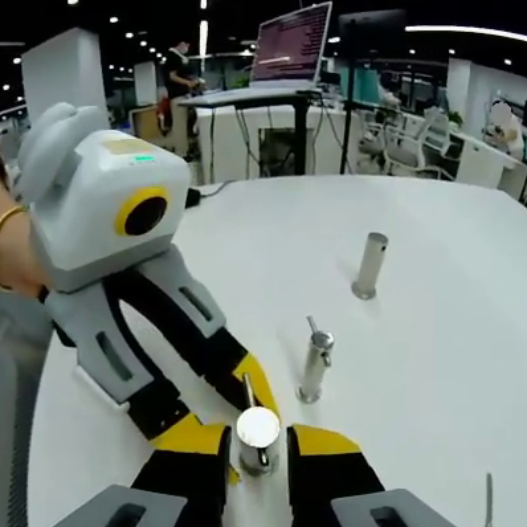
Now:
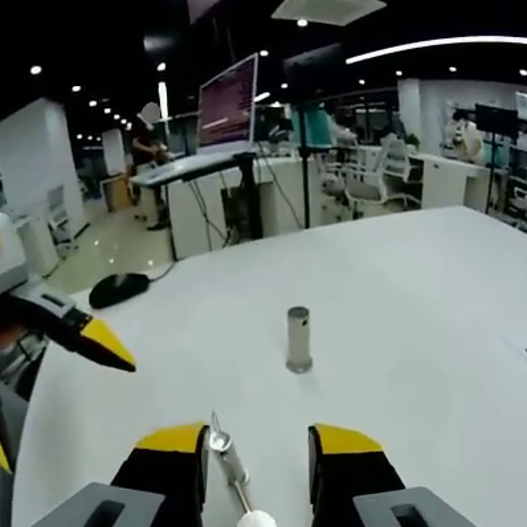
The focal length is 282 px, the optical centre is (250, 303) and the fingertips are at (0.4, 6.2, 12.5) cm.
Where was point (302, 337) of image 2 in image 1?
[376, 263]
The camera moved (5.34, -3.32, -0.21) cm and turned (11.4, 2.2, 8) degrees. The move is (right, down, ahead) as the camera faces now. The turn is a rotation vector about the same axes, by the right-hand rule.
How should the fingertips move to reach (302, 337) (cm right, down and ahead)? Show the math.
Match in image 1: (376, 263)
Lens distortion: too large to triangulate
Depth by eye ≈ 24.3 cm
Right of the camera = (x − centre x) × depth / focal length = (302 − 250) × 24.3 / 282 = 4.5 cm
Down from the camera = (y − centre y) × depth / focal length = (337 − 303) × 24.3 / 282 = 2.9 cm
From the fingertips = (right, down, depth) − fingertips = (4.5, 2.9, 24.3) − (0.4, 6.2, 12.5) = (4.1, -3.3, 11.8) cm
Between the fingers? no
